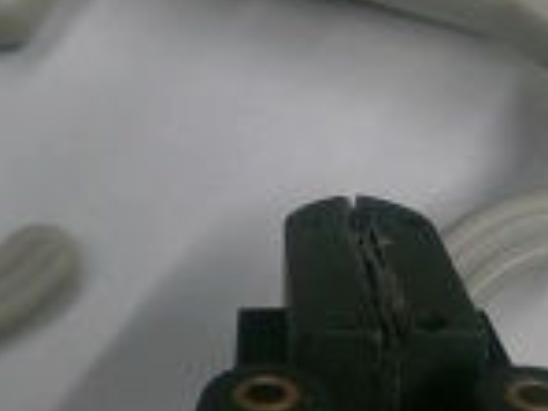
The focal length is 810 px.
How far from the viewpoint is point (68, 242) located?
125 millimetres

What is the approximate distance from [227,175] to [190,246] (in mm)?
14

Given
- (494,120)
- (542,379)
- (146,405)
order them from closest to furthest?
(542,379) < (146,405) < (494,120)

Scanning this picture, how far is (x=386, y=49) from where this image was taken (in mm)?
146

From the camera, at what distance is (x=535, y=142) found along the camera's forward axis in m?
0.142

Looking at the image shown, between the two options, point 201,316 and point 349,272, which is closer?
point 349,272

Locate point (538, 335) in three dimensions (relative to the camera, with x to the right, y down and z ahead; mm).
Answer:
(42, 21, 128)

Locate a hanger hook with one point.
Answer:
[531,231]

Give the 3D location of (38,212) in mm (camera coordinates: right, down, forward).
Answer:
(-37, 1, 128)

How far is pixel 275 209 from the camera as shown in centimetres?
13.2

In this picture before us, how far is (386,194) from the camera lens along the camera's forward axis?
0.135 m

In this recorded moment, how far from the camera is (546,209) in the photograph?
0.388 ft

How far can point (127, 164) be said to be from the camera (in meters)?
0.133

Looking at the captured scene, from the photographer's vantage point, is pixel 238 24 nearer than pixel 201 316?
No

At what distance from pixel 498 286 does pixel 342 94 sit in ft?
0.144

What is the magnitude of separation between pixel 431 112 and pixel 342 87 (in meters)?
0.016

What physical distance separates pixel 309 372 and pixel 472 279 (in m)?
0.048

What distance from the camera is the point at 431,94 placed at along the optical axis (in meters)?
0.143
